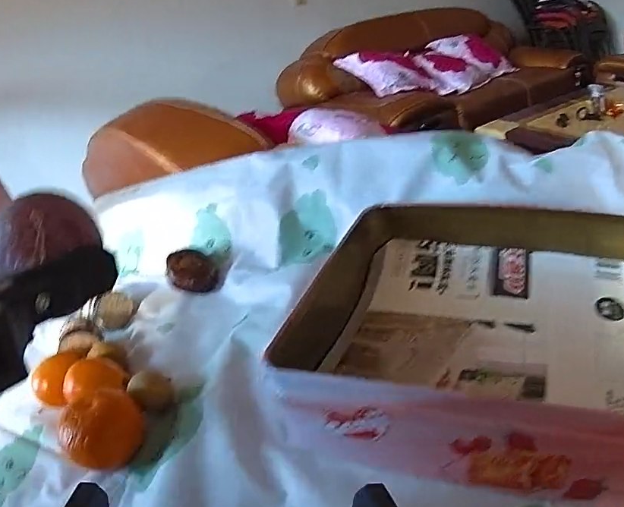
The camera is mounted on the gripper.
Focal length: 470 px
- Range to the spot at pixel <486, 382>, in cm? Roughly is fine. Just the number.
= 20
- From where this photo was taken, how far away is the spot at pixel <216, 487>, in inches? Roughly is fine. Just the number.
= 7
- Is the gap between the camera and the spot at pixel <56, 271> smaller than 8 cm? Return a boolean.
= False
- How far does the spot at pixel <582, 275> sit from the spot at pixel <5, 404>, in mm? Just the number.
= 405
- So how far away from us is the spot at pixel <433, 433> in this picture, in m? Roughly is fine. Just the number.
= 0.15
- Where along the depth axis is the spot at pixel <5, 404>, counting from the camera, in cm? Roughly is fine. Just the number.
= 28
